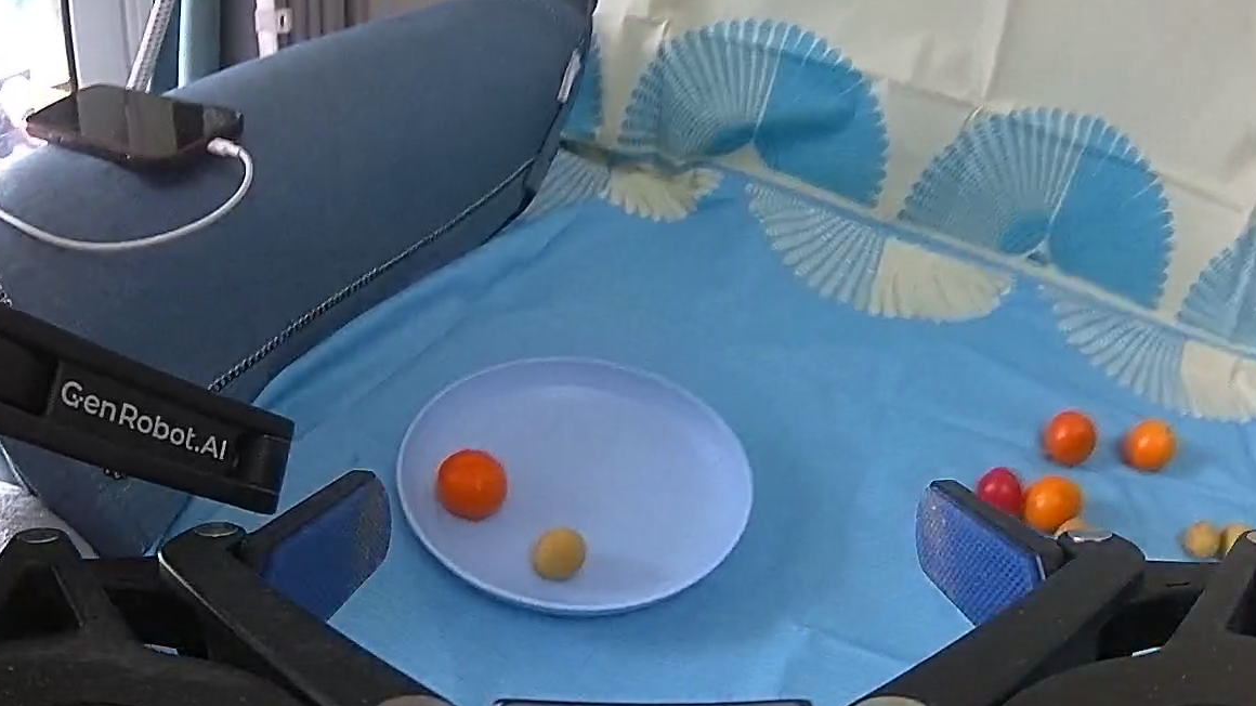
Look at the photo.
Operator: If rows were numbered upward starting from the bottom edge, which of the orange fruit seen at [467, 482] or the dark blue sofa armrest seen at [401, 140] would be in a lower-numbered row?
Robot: The orange fruit
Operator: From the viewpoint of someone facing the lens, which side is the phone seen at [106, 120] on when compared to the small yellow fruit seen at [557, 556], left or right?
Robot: Right
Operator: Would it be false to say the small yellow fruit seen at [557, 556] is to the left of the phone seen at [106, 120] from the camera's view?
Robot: Yes
